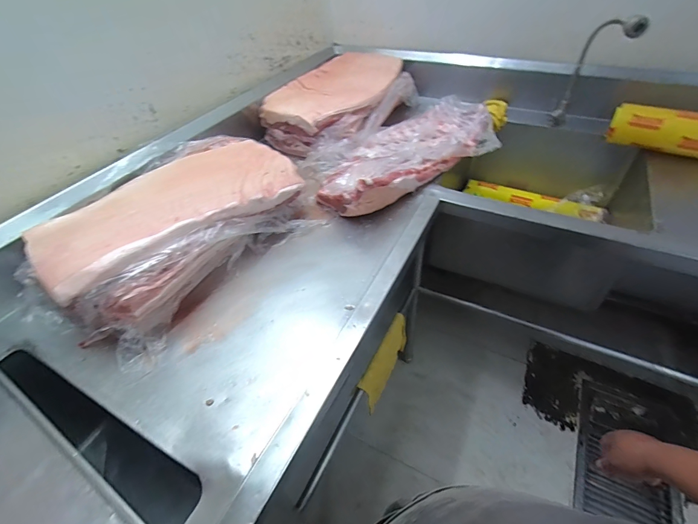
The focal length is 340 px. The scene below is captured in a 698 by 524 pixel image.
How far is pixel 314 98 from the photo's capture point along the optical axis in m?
1.075

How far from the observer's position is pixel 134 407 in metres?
0.555

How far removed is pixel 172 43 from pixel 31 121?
382 millimetres

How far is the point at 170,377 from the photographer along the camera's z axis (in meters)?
0.595

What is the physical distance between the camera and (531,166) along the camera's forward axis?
1356mm

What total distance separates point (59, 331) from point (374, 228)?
2.182ft

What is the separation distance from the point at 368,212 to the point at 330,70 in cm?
67.7

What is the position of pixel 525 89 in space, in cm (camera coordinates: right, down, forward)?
(59.3, -58.3, 115.9)

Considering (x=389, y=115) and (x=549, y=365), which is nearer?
(x=389, y=115)

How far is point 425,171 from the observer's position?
2.976 feet

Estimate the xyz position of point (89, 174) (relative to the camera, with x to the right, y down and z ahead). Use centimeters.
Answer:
(-59.1, -20.0, 78.2)

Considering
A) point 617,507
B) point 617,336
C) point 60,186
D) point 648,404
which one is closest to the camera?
point 60,186

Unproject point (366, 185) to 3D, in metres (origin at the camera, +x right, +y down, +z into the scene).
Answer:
(0.040, -0.173, 0.780)

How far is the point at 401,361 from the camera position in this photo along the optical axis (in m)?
1.472

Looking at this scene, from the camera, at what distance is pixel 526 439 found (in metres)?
1.288

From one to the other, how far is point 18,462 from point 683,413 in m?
1.983

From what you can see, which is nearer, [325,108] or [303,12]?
[325,108]

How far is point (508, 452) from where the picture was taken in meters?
1.240

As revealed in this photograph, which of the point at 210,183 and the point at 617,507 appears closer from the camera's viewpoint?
the point at 210,183

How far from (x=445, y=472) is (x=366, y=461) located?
0.933 ft

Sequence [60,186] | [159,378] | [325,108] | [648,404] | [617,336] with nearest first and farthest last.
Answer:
[159,378], [60,186], [325,108], [648,404], [617,336]

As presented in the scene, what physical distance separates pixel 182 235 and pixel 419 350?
1.130m

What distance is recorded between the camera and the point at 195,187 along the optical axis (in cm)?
76.0
